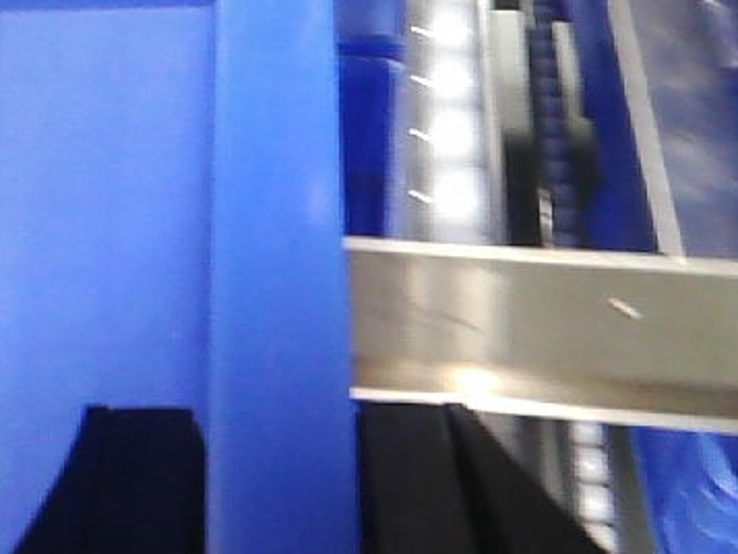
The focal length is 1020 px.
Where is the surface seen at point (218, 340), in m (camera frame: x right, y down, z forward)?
(-0.016, 0.007, 0.110)

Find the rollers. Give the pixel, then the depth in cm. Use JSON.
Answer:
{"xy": [443, 42], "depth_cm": 46.9}

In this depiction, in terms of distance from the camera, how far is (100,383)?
10.72 inches

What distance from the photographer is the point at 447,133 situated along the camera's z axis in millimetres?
433

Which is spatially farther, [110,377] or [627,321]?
[627,321]

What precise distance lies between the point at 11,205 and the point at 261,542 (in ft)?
0.714

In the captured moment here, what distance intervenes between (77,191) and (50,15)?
0.064m

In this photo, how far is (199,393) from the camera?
29.3 cm

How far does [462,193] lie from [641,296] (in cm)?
9.0

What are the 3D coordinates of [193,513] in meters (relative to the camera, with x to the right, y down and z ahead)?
(-0.016, 0.022, 0.095)

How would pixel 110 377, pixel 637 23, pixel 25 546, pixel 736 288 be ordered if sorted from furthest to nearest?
pixel 637 23
pixel 736 288
pixel 110 377
pixel 25 546

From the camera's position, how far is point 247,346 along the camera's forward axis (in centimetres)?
10.9

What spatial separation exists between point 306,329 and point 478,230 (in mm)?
297

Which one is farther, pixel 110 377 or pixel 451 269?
pixel 451 269

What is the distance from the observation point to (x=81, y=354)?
0.911ft

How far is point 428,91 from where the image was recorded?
447mm

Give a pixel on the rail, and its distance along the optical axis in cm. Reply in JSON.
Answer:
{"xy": [639, 331], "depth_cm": 35.6}

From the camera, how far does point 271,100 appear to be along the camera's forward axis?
113 millimetres

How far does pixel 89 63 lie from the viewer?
1.007ft
